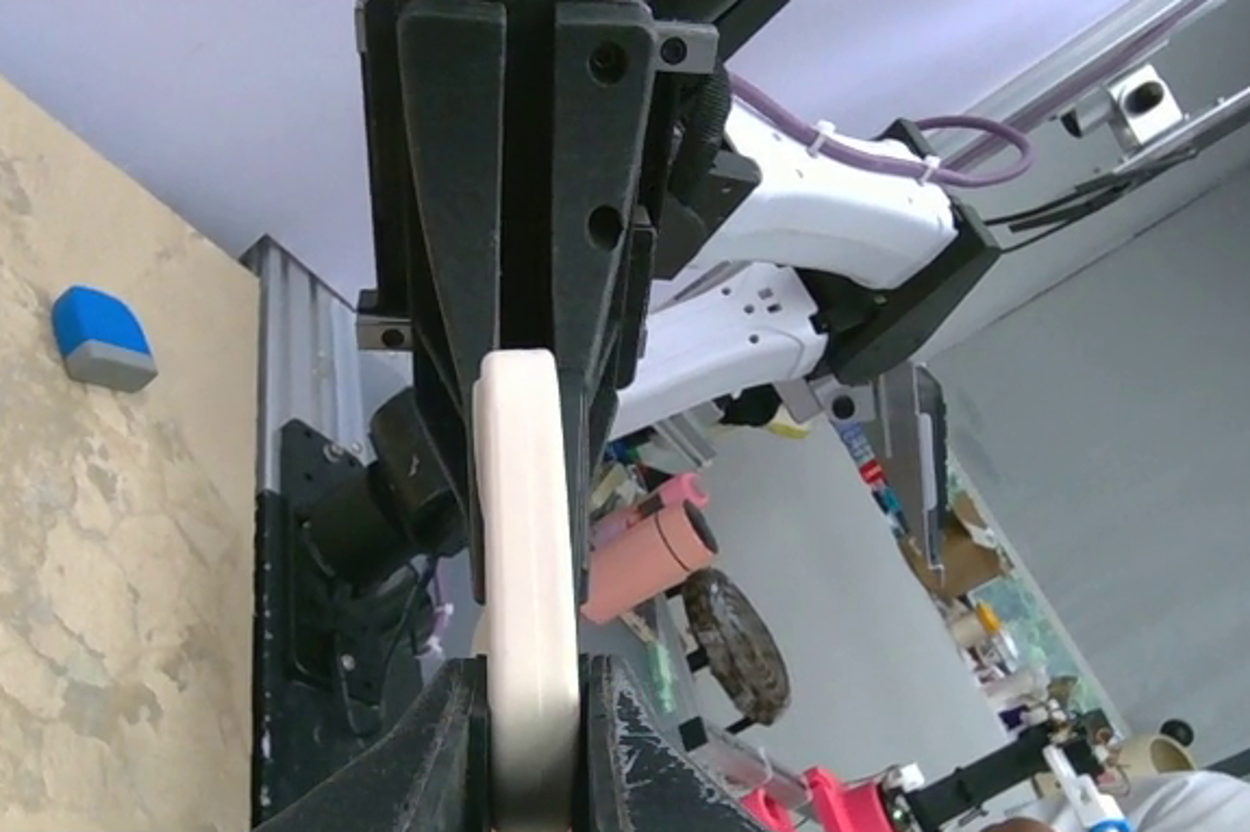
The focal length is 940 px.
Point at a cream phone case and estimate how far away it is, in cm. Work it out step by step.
Position in the image: (527, 509)
Opposite edges: (481, 630), (574, 627)
Apparent size = √((574 - 481)² + (630 - 627)²) = 93 px
Physical size ≈ 1.3 cm
Distance = focal length · physical size / apparent size = 940 · 1.3 / 93 = 13.1 cm
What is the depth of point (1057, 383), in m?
3.186
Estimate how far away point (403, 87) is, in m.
0.191
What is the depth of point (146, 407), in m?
0.522
